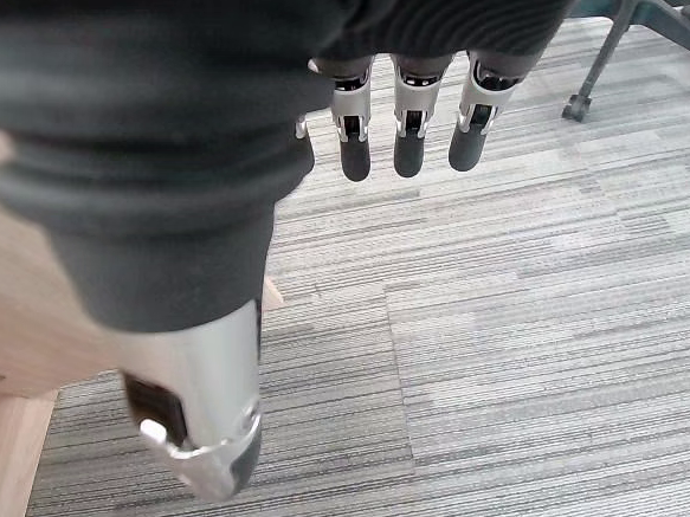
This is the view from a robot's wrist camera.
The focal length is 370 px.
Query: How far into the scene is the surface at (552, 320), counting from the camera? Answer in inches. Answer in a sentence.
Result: Relative to the camera, the surface at (552, 320) sits at a depth of 21.2in.
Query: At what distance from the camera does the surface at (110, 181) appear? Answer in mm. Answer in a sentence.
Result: The camera is separated from the surface at (110, 181) by 50mm.
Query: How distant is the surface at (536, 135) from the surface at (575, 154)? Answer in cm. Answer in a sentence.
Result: Between the surface at (575, 154) and the surface at (536, 135), the distance is 7.6cm.
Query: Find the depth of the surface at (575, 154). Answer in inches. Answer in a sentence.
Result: The z-distance from the camera to the surface at (575, 154) is 26.9in.
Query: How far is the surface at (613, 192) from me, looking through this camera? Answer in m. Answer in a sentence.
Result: Relative to the camera, the surface at (613, 192) sits at a depth of 0.631m.
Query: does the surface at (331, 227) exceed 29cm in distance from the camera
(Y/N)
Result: Y
